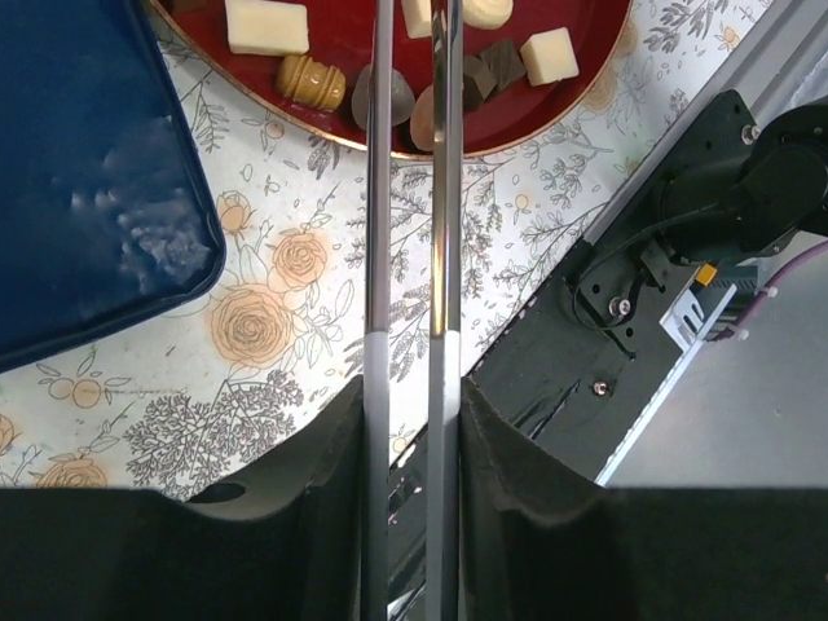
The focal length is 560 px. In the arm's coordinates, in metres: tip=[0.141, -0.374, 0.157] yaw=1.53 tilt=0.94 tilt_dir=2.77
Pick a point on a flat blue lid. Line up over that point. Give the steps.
Flat blue lid: at (14, 168)
Going straight down, the gripper lands at: (295, 352)
Offset right in the picture: about -0.119 m
Offset up in the picture: about 0.079 m
Picture right, in the arm's axes = (cos(yaw), sin(yaw)) = (cos(1.53), sin(1.53)) = (0.041, 0.999)
Picture up, in the arm's axes = (-sin(yaw), cos(yaw)) = (-0.999, 0.041)
Move = offset right * picture right + offset up * picture up = -0.119 * (0.041, 0.999) + 0.079 * (-0.999, 0.041) = (-0.084, -0.116) m
New position = tip + move = (0.141, -0.374) + (-0.084, -0.116) = (0.057, -0.490) m
Distance to move = sqrt((-0.084)^2 + (-0.116)^2) = 0.143 m
Already lined up (within 0.02 m)? 0.143 >= 0.02, so no
